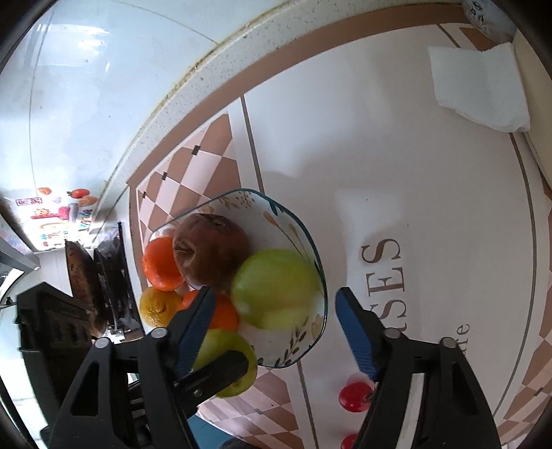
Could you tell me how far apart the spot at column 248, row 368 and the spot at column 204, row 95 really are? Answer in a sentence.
In the real scene, the spot at column 248, row 368 and the spot at column 204, row 95 are separated by 0.289m, point to point.
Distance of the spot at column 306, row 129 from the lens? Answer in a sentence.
Looking through the camera, the spot at column 306, row 129 is about 0.160m away.
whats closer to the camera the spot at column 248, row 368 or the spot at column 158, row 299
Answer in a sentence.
The spot at column 248, row 368 and the spot at column 158, row 299 differ in depth, and the closer of them is the spot at column 248, row 368.
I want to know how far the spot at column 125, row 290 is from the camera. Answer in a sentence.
The camera is separated from the spot at column 125, row 290 by 0.440m.
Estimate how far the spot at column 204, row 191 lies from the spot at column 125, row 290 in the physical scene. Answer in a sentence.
The distance of the spot at column 125, row 290 from the spot at column 204, row 191 is about 0.420m.
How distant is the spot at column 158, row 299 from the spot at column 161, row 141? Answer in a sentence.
Going straight from the spot at column 161, row 141 to the spot at column 158, row 299 covers 0.236m.
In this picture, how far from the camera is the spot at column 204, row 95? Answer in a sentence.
The range from the camera to the spot at column 204, row 95 is 0.214m.
